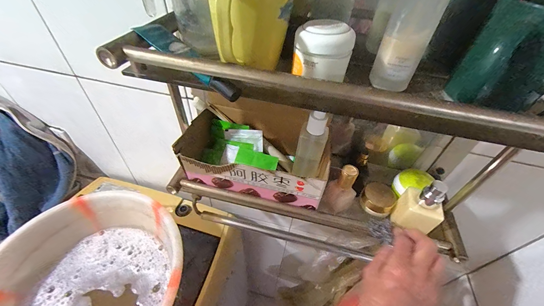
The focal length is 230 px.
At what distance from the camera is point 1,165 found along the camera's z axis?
0.531m

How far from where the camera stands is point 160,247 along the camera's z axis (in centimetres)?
54.0

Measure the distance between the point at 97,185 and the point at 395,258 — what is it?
746 millimetres

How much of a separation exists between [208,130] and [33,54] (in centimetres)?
61.5

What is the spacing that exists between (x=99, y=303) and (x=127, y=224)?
6.30 inches

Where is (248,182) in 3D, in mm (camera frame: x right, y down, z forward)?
(-36, 46, 363)

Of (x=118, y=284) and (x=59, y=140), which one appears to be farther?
(x=59, y=140)

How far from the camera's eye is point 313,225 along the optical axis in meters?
0.638

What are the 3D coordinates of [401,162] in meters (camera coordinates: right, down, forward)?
(0.238, 0.018, 0.428)

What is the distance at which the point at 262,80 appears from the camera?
0.720ft

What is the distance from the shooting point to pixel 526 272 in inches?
18.90

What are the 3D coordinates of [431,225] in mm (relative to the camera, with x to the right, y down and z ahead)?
(230, 104, 335)

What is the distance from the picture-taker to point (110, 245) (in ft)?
1.750

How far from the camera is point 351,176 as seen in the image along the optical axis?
1.131 ft

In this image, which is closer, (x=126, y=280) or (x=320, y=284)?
(x=126, y=280)

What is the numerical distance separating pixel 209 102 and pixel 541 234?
2.316 ft

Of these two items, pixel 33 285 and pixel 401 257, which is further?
pixel 33 285

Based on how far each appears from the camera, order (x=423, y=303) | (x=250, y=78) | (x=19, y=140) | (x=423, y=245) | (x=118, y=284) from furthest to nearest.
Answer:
1. (x=19, y=140)
2. (x=118, y=284)
3. (x=423, y=245)
4. (x=423, y=303)
5. (x=250, y=78)

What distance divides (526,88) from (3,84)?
0.981 metres

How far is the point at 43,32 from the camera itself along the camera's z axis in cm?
54.2

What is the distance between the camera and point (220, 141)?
1.435ft

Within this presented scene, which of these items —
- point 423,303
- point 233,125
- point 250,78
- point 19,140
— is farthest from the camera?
point 19,140

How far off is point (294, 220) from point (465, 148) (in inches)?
16.91
